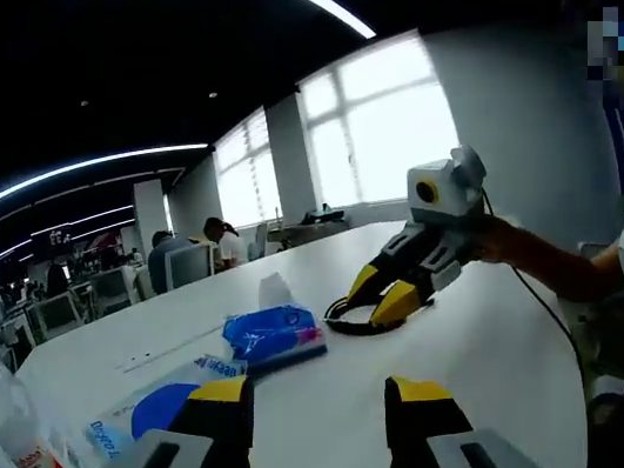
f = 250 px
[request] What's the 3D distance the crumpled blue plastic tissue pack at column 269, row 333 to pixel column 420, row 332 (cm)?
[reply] around 20.1 cm
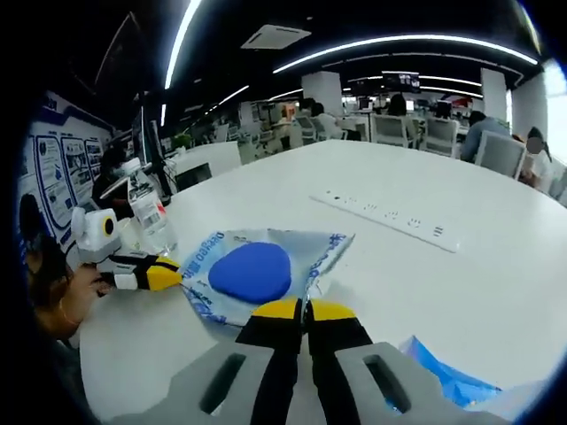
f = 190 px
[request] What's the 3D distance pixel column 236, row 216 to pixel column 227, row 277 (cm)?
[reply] around 20.3 cm
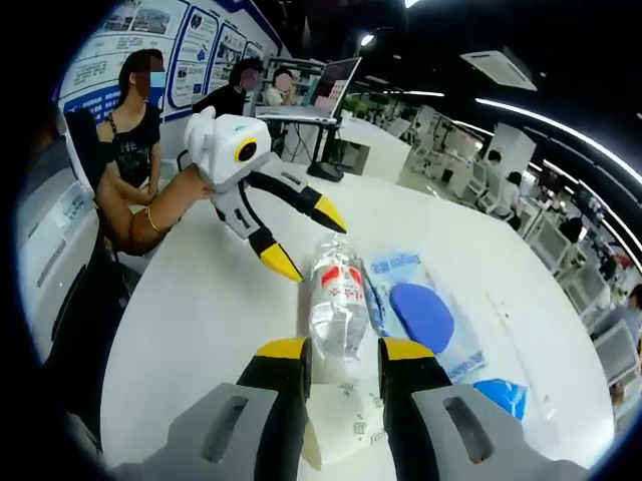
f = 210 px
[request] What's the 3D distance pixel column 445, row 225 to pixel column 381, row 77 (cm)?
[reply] around 548.3 cm
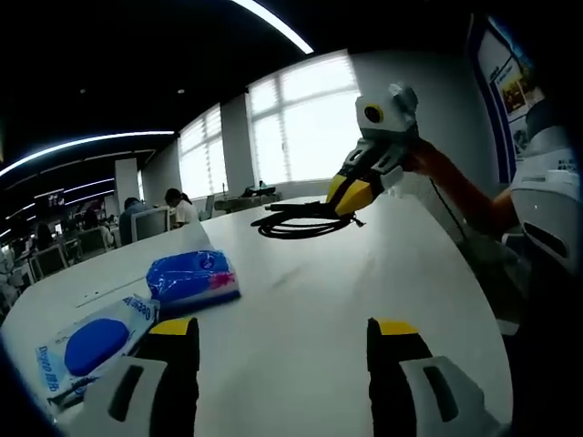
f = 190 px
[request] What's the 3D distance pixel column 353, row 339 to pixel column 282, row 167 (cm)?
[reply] around 270.4 cm
